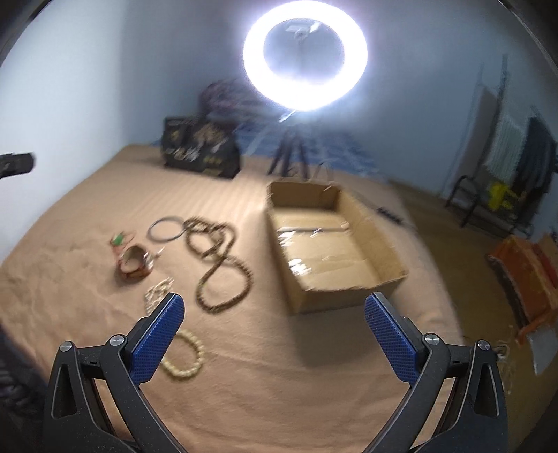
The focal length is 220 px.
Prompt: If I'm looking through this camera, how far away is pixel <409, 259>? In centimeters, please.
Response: ~38.3 centimeters

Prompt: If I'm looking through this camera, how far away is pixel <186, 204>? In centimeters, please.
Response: ~42.0 centimeters

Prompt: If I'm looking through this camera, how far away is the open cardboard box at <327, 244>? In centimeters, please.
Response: ~37.6 centimeters

